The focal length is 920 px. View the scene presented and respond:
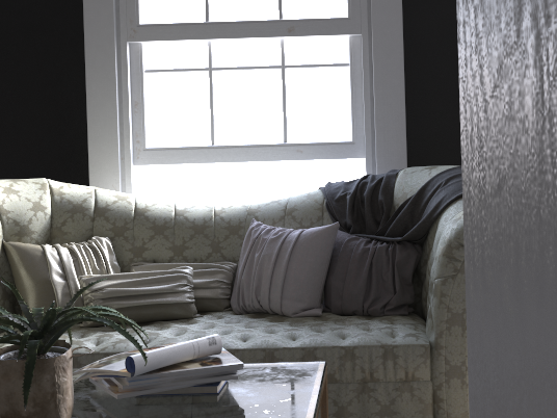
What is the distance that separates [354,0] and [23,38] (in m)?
1.98

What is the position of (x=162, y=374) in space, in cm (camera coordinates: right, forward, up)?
(-31, 253, -44)

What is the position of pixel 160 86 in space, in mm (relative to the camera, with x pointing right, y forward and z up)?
(-691, 5488, 721)

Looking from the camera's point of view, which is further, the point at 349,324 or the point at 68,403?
the point at 349,324

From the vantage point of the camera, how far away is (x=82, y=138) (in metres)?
5.59

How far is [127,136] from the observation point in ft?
17.9

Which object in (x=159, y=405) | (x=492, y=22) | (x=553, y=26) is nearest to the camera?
(x=553, y=26)

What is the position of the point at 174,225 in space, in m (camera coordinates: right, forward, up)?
(-0.54, 4.90, -0.08)

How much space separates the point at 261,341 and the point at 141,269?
106 cm

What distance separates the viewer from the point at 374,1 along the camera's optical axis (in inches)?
206

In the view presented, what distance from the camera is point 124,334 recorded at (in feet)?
7.30

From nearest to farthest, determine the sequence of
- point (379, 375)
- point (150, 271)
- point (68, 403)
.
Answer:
point (68, 403), point (379, 375), point (150, 271)

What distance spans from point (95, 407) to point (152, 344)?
4.80ft

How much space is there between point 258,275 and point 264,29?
1601 mm

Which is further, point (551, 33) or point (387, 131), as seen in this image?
point (387, 131)

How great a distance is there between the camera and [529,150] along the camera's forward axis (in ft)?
0.76

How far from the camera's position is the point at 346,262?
4.43 metres

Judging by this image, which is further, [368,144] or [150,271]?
[368,144]

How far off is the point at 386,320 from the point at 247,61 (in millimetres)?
1968

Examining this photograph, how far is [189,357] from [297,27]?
3.09 metres

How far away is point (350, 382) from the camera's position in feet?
12.6

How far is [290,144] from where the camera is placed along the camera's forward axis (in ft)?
17.7

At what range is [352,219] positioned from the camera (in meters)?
4.67
